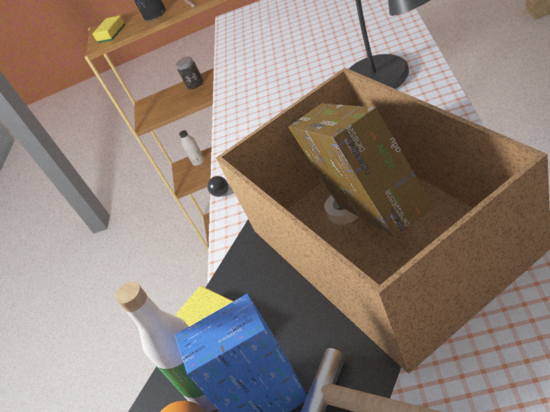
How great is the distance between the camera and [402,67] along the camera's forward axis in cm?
116.8

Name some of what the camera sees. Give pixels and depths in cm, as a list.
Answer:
- ball (218, 186): 107.5 cm
- box (239, 361): 65.4 cm

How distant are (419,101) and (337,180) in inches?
6.30

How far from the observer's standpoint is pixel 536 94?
2359 mm

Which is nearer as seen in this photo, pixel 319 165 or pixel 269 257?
pixel 319 165

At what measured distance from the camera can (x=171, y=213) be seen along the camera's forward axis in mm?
2620

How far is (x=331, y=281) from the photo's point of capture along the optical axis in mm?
763

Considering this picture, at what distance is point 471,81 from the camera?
255.9 centimetres

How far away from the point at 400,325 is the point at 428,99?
0.564 m

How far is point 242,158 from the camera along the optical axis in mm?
913

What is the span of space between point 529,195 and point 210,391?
436 millimetres

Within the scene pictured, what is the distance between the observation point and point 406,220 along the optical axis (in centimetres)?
74.7

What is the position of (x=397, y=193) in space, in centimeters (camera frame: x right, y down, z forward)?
(15.4, -1.5, 73.7)

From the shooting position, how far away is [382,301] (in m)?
0.626

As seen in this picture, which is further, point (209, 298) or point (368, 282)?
point (209, 298)

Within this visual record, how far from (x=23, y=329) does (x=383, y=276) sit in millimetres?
2010

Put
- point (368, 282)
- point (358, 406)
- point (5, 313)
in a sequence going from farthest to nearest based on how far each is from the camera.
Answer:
point (5, 313), point (358, 406), point (368, 282)

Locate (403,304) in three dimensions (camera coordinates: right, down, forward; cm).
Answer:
(14.2, 11.0, 65.1)
